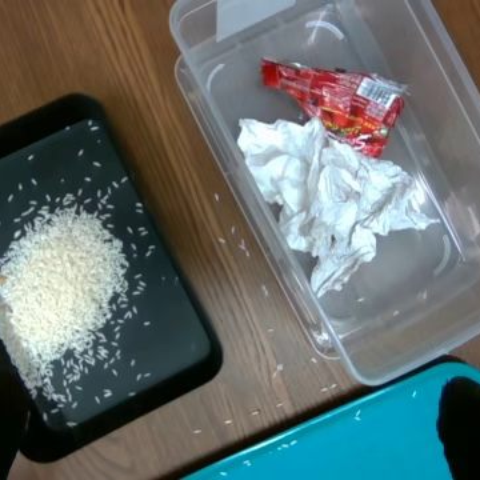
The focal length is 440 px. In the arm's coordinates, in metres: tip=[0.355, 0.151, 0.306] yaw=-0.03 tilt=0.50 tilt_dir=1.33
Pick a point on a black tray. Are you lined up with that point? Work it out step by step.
Black tray: at (172, 347)
Going straight down, the gripper lands at: (194, 289)
Error right in the image ≈ -0.019 m
Error up in the image ≈ -0.054 m
Image right, in the arm's axes = (cos(yaw), sin(yaw)) = (cos(-0.03), sin(-0.03)) = (1.000, -0.030)
Image up, in the arm's axes = (-sin(yaw), cos(yaw)) = (0.030, 1.000)
Move = error right * image right + error up * image up = -0.019 * (1.000, -0.030) + (-0.054) * (0.030, 1.000) = (-0.021, -0.053) m
Target = tip + move = (0.355, 0.151) + (-0.021, -0.053) = (0.334, 0.098) m
Length of the move = sqrt((-0.021)^2 + (-0.053)^2) = 0.057 m
Lined up (within 0.02 m)? 0.057 >= 0.02, so no
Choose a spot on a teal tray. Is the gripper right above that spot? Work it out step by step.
Teal tray: at (371, 440)
Going straight down, the gripper lands at: (194, 289)
Error right in the image ≈ 0.171 m
Error up in the image ≈ -0.145 m
Image right, in the arm's axes = (cos(yaw), sin(yaw)) = (cos(-0.03), sin(-0.03)) = (1.000, -0.030)
Image up, in the arm's axes = (-sin(yaw), cos(yaw)) = (0.030, 1.000)
Move = error right * image right + error up * image up = 0.171 * (1.000, -0.030) + (-0.145) * (0.030, 1.000) = (0.167, -0.150) m
Target = tip + move = (0.355, 0.151) + (0.167, -0.150) = (0.522, 0.001) m
Length of the move = sqrt(0.167^2 + (-0.150)^2) = 0.224 m
Lined up (within 0.02 m)? 0.224 >= 0.02, so no
